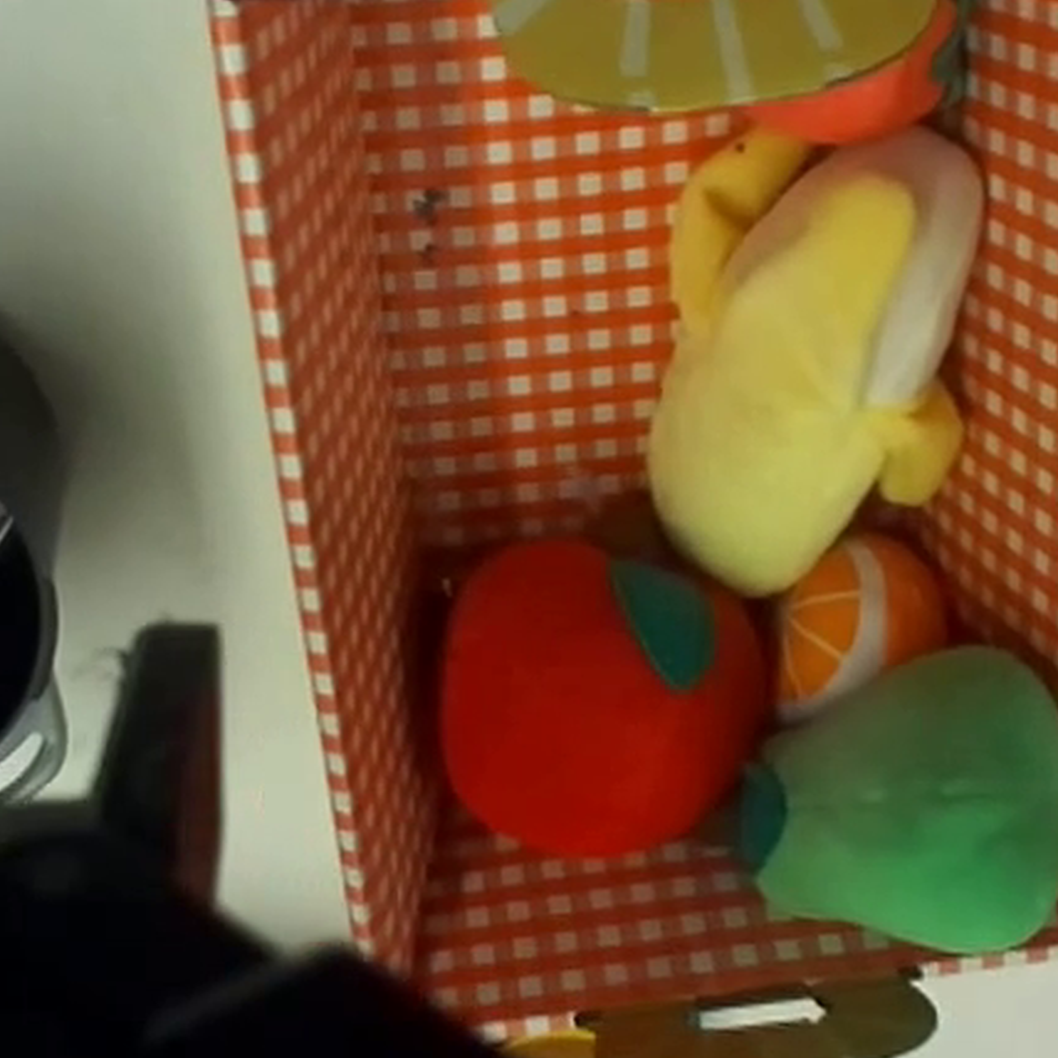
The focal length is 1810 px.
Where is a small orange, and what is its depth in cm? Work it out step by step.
Pixel: (866, 604)
Endpoints: (778, 653), (936, 571)
Apparent size = sqrt((936 - 778)^2 + (653 - 571)^2) = 178 px
Physical size: about 4.5 cm
Distance = focal length * physical size / apparent size = 1810 * 4.5 / 178 = 45.8 cm
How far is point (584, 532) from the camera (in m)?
0.479
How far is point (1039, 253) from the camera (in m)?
0.392
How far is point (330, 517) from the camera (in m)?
0.392
